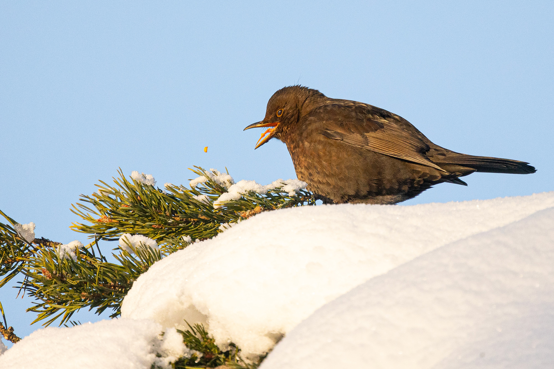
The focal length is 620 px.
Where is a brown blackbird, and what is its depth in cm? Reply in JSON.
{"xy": [364, 150], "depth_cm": 51.9}
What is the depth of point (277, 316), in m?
0.285
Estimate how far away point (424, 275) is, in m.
0.271
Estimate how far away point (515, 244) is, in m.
0.280
